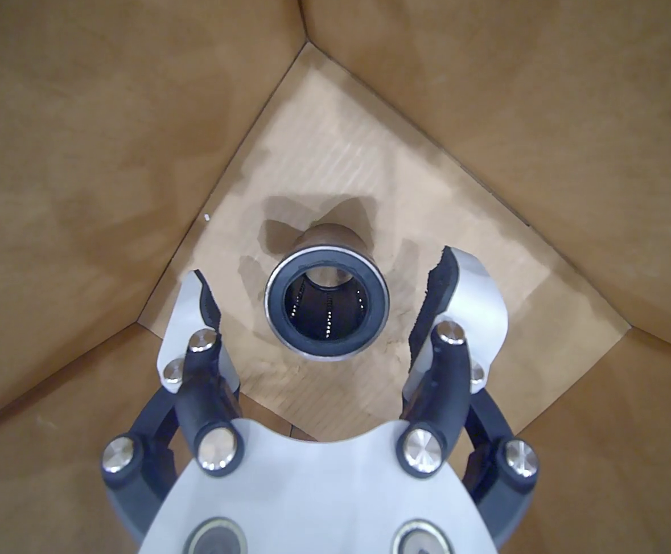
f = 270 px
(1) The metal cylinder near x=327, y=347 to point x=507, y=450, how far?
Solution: 2.7 inches
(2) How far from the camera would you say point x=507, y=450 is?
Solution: 2.8 inches
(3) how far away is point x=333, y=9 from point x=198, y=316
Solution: 5.1 inches
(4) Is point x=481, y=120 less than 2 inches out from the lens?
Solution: no
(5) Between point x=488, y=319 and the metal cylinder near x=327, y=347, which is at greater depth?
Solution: the metal cylinder near x=327, y=347
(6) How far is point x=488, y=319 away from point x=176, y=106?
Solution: 5.1 inches
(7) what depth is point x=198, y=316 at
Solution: 3.5 inches
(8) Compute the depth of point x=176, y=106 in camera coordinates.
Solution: 3.5 inches
